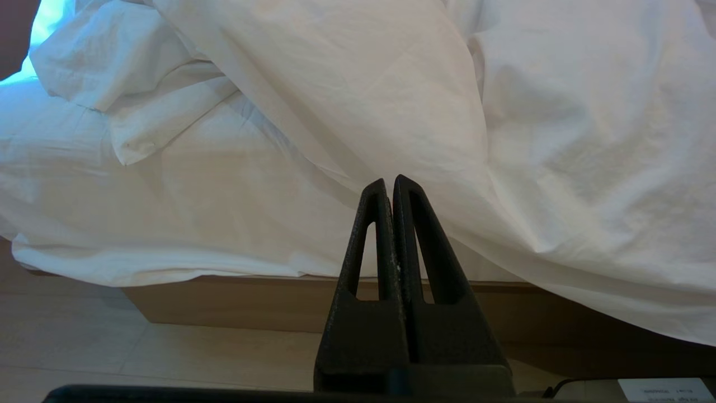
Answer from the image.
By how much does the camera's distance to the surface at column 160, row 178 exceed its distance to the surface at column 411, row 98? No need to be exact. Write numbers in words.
One hundred seventy-eight millimetres.
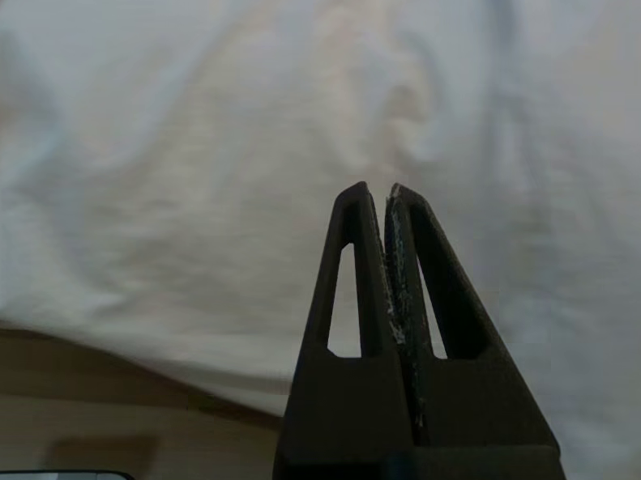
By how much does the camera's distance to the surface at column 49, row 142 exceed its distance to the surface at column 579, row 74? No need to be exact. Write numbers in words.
Fifty-one millimetres.
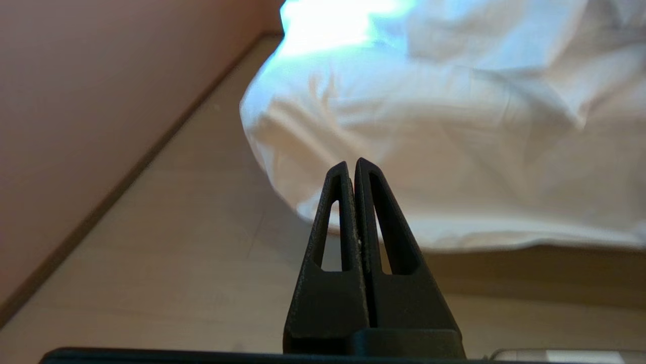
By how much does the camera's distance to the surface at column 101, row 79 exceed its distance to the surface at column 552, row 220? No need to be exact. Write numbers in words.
Six hundred two millimetres.
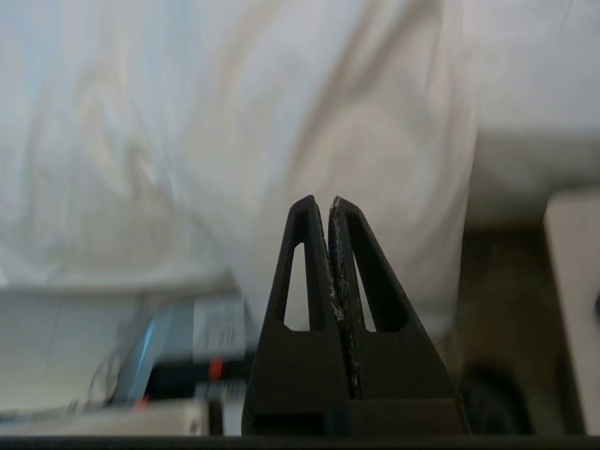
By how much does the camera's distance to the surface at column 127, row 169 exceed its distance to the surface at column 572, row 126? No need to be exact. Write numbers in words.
One hundred millimetres.
